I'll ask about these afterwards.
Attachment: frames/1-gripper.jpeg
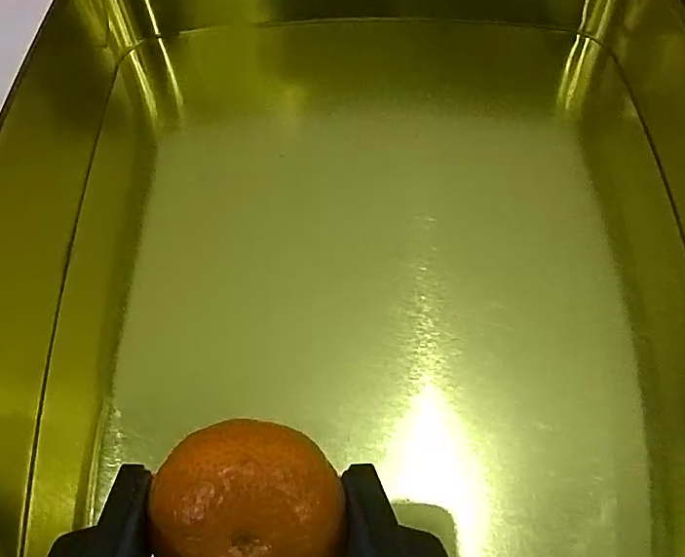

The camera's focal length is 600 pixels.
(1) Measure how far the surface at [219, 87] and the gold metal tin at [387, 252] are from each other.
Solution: 0.078 m
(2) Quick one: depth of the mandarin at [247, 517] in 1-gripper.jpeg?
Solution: 0.095 m
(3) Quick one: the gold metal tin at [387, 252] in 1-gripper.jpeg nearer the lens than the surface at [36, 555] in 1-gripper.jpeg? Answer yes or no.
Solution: no
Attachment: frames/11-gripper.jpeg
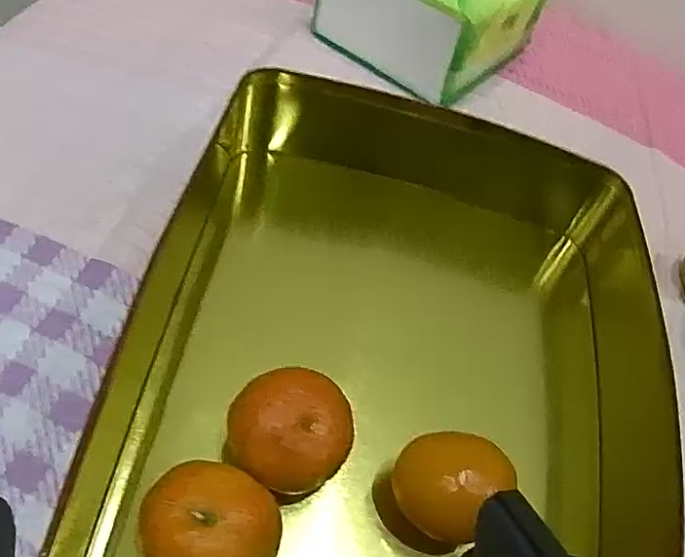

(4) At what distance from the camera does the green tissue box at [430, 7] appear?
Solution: 0.292 m
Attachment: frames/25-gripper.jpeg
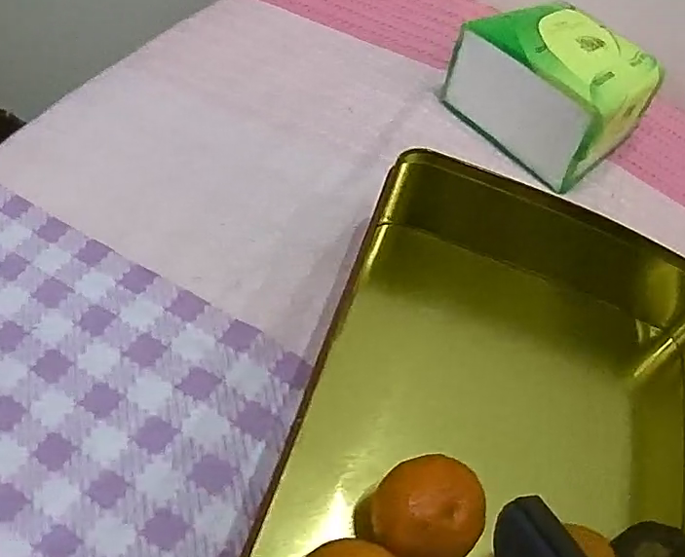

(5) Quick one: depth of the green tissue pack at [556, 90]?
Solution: 0.304 m
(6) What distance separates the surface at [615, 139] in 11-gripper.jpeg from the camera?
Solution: 0.359 m
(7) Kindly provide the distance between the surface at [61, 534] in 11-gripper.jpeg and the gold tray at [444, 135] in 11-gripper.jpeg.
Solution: 0.210 m
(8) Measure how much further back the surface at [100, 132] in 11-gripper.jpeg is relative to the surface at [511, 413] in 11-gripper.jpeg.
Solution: 0.047 m
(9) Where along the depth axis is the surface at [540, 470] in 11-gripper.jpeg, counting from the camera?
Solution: 0.208 m
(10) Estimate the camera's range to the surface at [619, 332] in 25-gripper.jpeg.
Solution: 0.274 m
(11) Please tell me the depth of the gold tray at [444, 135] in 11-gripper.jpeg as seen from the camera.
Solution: 0.252 m
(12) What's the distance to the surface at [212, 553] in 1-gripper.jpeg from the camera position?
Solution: 0.093 m
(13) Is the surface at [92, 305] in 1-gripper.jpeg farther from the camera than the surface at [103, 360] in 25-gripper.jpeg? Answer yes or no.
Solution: no
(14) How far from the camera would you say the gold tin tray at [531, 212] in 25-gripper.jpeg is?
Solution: 0.258 m
